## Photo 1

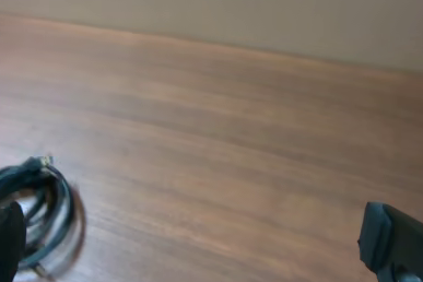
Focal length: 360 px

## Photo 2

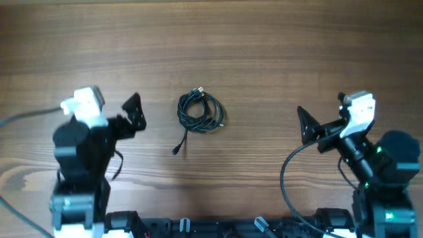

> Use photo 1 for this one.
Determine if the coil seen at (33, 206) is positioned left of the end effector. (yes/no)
Yes
